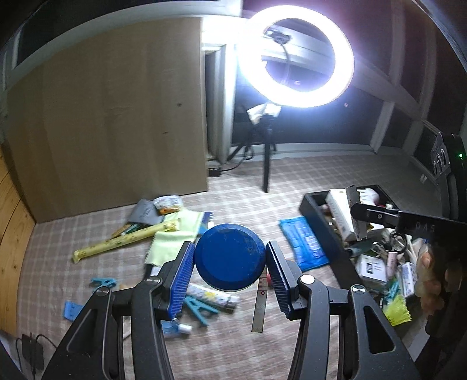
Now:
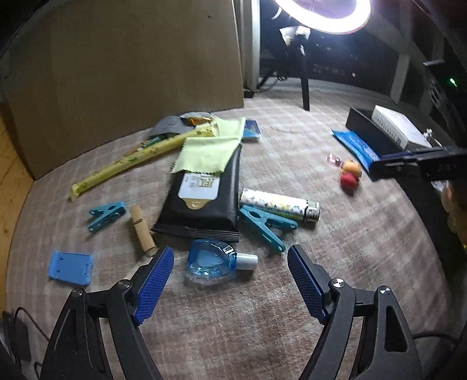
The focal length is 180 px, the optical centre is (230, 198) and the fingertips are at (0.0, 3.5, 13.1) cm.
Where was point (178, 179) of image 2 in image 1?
[149, 269]
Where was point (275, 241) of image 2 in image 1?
[202, 320]
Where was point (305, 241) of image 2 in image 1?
[224, 321]
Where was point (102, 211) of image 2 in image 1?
[100, 282]
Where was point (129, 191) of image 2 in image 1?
[117, 269]
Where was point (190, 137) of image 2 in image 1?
[159, 231]
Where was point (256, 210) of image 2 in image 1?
[194, 300]
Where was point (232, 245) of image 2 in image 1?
[178, 318]
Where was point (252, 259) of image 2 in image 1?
[187, 328]
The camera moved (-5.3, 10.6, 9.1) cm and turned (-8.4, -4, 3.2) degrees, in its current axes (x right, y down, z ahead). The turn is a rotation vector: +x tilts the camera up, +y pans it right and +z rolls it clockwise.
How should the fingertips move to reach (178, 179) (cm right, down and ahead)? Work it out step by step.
Match in image 1: (149, 269)
Lens distortion: too large to triangulate
Depth: about 19.1 cm
Right of the camera: about -5.7 cm
Down from the camera: about -2.1 cm
Offset = (right, down, depth) - fingertips = (-5.7, -2.1, 19.1) - (0.0, 3.5, 13.1) = (-5.7, -5.6, 6.0) cm
Between the fingers? no
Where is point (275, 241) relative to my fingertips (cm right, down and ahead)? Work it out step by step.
Match in image 1: (202, 320)
Lens distortion: too large to triangulate
Depth: about 14.2 cm
Right of the camera: about 3.7 cm
Down from the camera: about 3.6 cm
Offset = (right, down, depth) - fingertips = (3.7, 3.6, 14.2) - (0.0, 3.5, 13.1) = (3.7, 0.1, 1.1) cm
Between the fingers? maybe
